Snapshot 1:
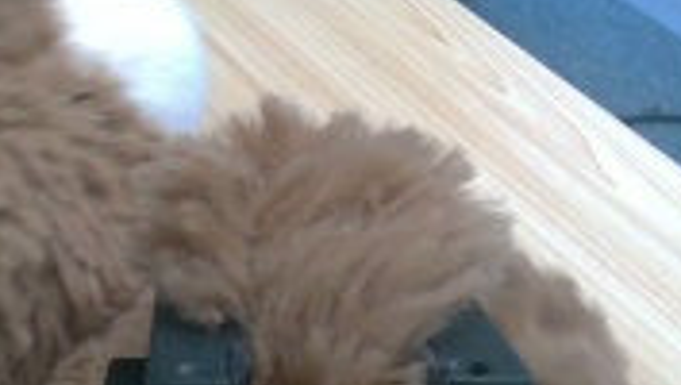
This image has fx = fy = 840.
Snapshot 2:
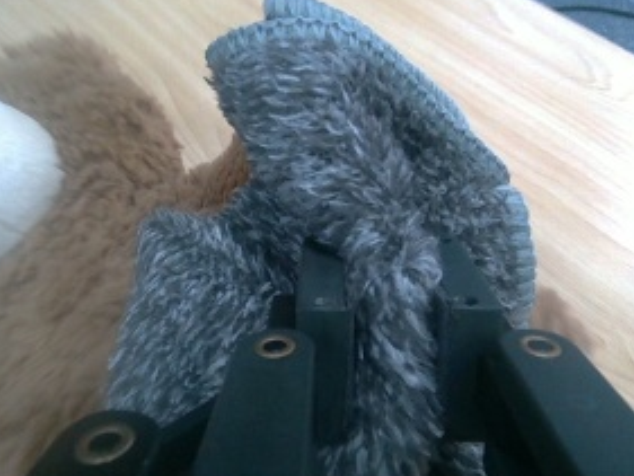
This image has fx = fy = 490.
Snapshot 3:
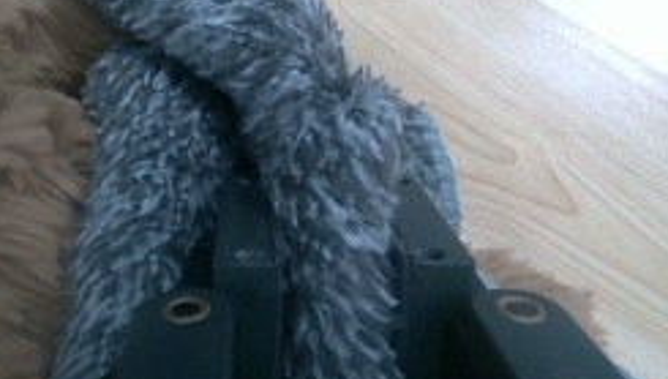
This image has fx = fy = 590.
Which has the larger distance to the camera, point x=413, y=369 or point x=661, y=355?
point x=661, y=355

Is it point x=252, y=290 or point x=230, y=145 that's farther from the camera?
point x=230, y=145

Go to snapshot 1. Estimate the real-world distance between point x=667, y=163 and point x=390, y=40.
roughly 175 mm

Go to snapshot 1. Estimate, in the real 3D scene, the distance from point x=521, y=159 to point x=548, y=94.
roughly 64 mm

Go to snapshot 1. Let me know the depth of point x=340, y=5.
roughly 554 mm

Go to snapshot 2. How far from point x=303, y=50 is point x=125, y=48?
roughly 306 mm

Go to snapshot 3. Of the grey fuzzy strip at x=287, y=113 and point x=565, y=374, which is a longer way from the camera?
the grey fuzzy strip at x=287, y=113

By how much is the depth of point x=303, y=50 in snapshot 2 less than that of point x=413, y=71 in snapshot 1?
418 mm

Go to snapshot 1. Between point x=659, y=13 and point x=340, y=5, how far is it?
roughly 1392 mm

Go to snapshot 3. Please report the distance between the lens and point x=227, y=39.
roughly 95 mm

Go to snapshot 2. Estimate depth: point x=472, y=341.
roughly 77 mm

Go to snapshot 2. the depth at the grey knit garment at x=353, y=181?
roughly 95 mm

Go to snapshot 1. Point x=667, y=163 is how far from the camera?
roughly 498 mm

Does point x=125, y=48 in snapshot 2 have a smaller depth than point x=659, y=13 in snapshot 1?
yep

